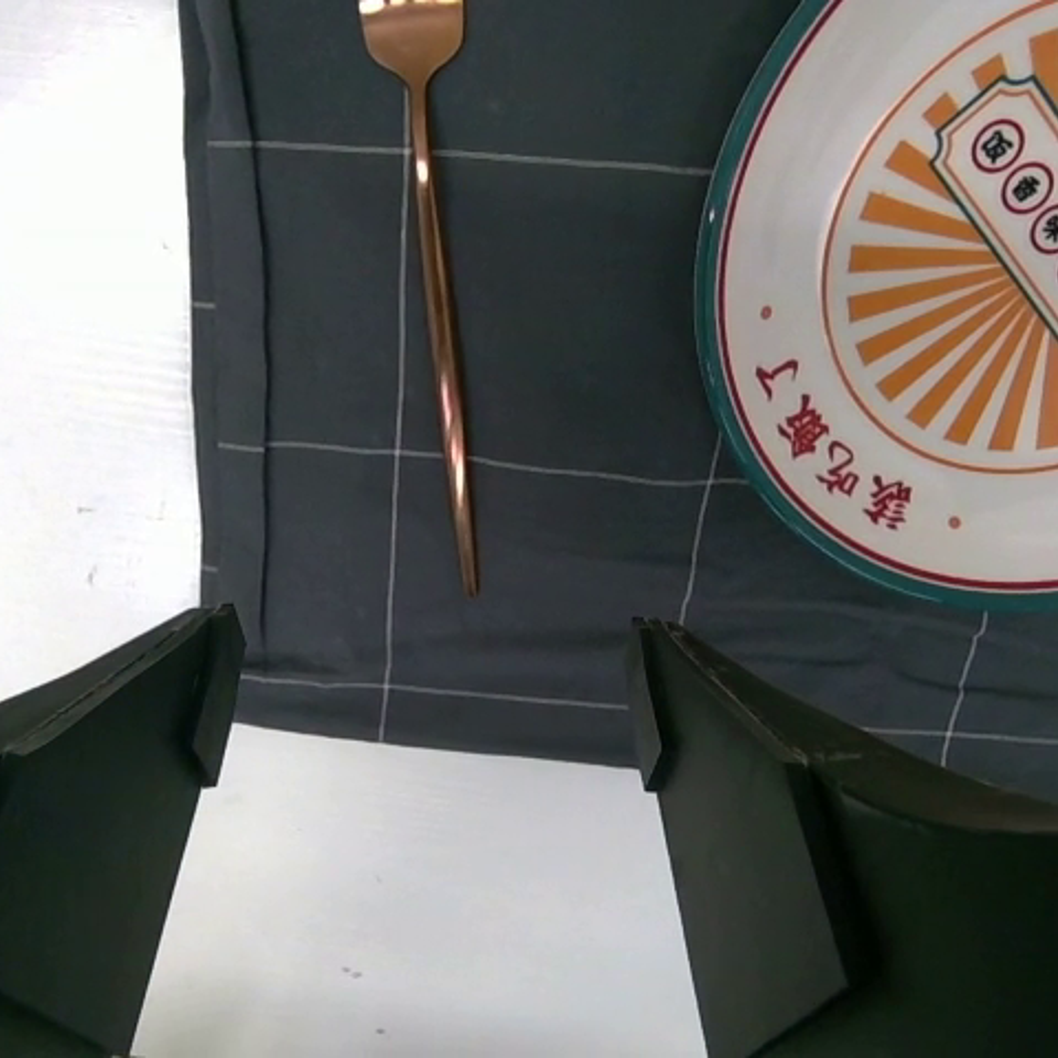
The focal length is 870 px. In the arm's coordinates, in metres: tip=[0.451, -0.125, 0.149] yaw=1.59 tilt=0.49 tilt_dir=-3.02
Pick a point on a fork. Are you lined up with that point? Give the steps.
Fork: pixel (411, 34)
Going straight down, the gripper lands at: (470, 431)
Offset right in the picture ≈ -0.015 m
Offset up in the picture ≈ 0.107 m
Picture right, in the arm's axes = (cos(yaw), sin(yaw)) = (cos(1.59), sin(1.59)) = (-0.019, 1.000)
Picture up, in the arm's axes = (-sin(yaw), cos(yaw)) = (-1.000, -0.019)
Move = offset right × picture right + offset up × picture up = -0.015 × (-0.019, 1.000) + 0.107 × (-1.000, -0.019) = (-0.107, -0.017) m
Goal = tip + move = (0.451, -0.125) + (-0.107, -0.017) = (0.344, -0.142) m
Distance to move = √((-0.107)² + (-0.017)²) = 0.108 m
Lined up (within 0.02 m)? 0.108 ≥ 0.02, so no
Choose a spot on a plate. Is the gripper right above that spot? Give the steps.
Plate: pixel (935, 236)
Going straight down, the gripper lands at: (470, 431)
Offset right in the picture ≈ 0.126 m
Offset up in the picture ≈ 0.059 m
Picture right, in the arm's axes = (cos(yaw), sin(yaw)) = (cos(1.59), sin(1.59)) = (-0.019, 1.000)
Picture up, in the arm's axes = (-sin(yaw), cos(yaw)) = (-1.000, -0.019)
Move = offset right × picture right + offset up × picture up = 0.126 × (-0.019, 1.000) + 0.059 × (-1.000, -0.019) = (-0.061, 0.125) m
Goal = tip + move = (0.451, -0.125) + (-0.061, 0.125) = (0.390, 0.000) m
Distance to move = √((-0.061)² + 0.125²) = 0.139 m
Lined up (within 0.02 m)? 0.139 ≥ 0.02, so no
